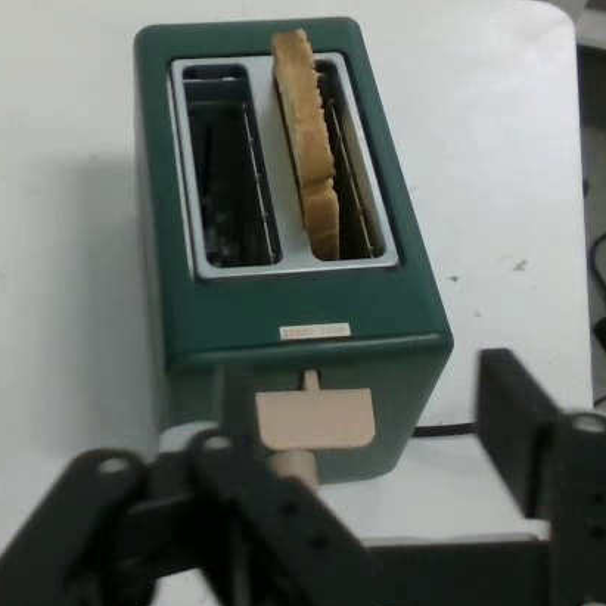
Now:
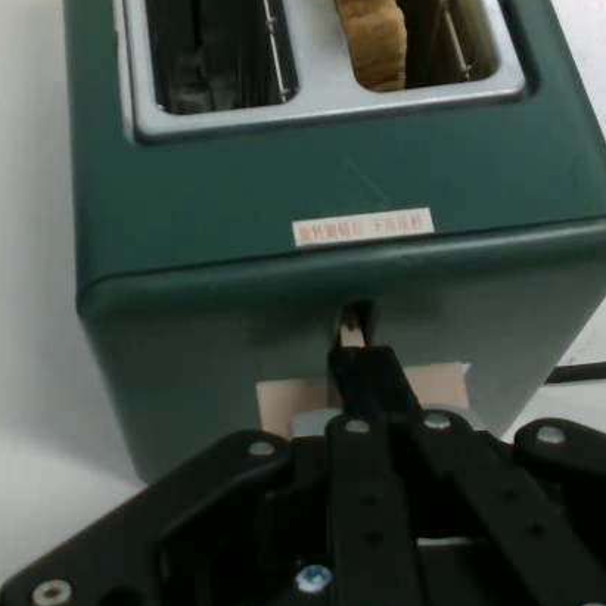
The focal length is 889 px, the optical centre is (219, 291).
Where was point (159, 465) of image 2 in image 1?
hidden
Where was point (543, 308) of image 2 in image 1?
[408, 379]
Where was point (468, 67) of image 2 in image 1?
[371, 247]
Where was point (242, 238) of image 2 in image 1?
[253, 334]
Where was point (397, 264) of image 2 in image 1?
[332, 351]
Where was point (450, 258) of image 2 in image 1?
[358, 349]
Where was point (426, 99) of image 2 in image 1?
[348, 266]
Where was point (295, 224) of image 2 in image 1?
[280, 328]
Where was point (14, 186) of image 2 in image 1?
[71, 295]
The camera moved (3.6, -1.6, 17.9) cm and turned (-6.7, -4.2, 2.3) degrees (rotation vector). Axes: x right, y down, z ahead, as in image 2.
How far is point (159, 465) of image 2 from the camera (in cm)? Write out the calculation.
Match in image 1: hidden, so can't triangulate
Estimated depth ≈ 29.7 cm
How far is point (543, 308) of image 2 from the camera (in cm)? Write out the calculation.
Match in image 1: (408, 379)
Lens distortion: small
With the camera's turn undone = (408, 379) rotated by (6.7, 4.2, -2.3) degrees = (478, 266)
Parallax in x = 478 - 543 = -65 px
Pixels from centre = 478 - 219 = 259 px
Depth = (focal length * move right - pixels from centre * move ahead) / parallax = (889 * 3.6 - 259 * 17.9) / (-65) = (3200.4 - 4636.1) / (-65) = -1435.7 / (-65) = 22.1 cm
